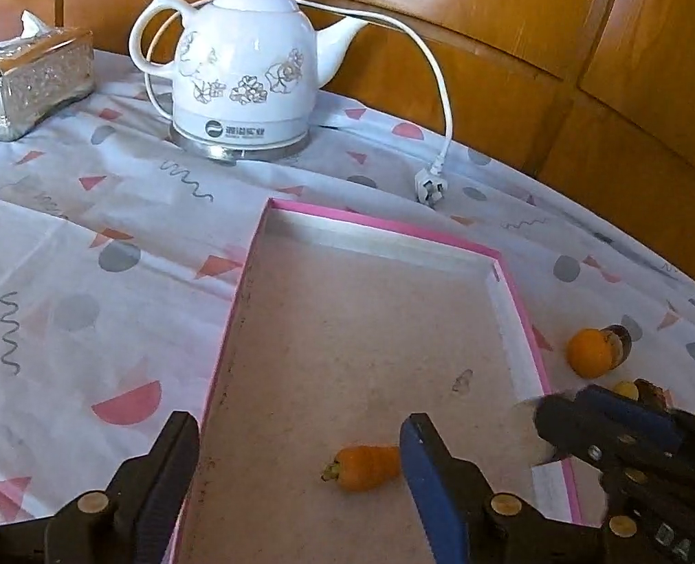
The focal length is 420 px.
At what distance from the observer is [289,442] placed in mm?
194

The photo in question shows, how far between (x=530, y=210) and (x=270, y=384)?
0.390 metres

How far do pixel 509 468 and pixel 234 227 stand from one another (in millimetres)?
249

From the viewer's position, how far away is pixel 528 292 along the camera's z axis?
1.145ft

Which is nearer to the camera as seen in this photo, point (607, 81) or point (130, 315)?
point (130, 315)

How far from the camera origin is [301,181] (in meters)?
0.366

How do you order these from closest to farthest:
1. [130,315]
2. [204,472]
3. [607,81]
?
[204,472]
[130,315]
[607,81]

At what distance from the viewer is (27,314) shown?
20.3cm

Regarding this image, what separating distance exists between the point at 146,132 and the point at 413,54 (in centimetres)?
32.0

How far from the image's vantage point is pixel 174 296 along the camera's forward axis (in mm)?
246

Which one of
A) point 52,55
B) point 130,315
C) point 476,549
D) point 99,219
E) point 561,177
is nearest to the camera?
point 476,549

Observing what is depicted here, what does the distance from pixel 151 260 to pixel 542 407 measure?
24.6cm

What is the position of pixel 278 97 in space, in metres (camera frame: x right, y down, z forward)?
(-0.060, -0.170, 0.357)

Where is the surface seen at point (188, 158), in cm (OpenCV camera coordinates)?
(-14.6, -11.8, 36.3)

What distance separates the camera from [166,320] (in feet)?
0.758

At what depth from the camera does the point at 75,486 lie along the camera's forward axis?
0.145 metres

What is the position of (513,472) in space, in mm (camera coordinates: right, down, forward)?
(98, 107, 212)

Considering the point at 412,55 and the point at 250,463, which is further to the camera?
the point at 412,55

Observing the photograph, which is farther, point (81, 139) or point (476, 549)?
point (81, 139)

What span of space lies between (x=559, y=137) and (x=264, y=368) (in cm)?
46.3

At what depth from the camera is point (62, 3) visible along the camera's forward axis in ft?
1.513

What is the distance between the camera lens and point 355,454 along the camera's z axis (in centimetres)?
17.8

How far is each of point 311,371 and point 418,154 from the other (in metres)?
0.339
